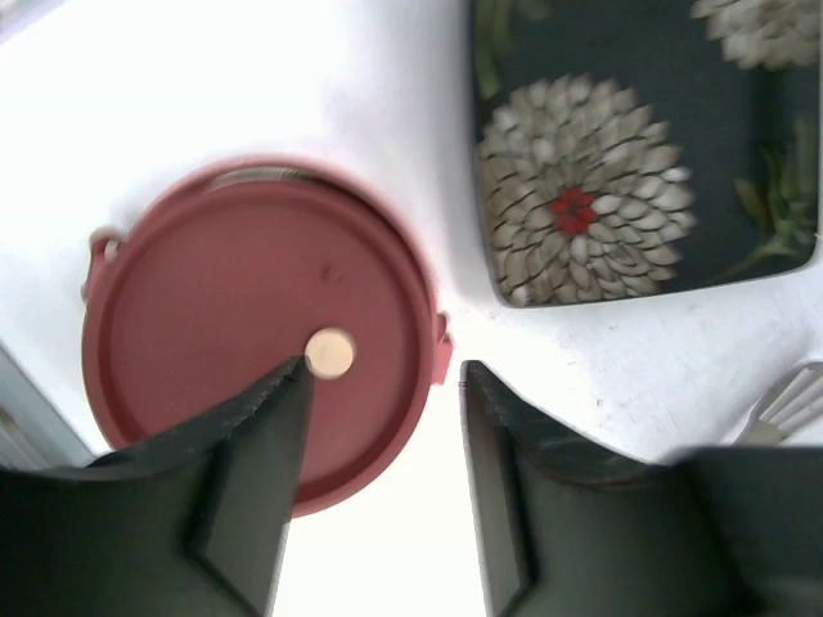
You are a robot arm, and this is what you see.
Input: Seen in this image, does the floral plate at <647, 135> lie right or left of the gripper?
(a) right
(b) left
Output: (a)
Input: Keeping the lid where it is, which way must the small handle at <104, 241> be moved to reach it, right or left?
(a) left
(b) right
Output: (b)
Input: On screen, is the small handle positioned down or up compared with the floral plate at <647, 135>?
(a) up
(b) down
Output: (b)
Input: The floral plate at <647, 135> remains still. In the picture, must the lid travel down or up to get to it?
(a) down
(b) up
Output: (b)
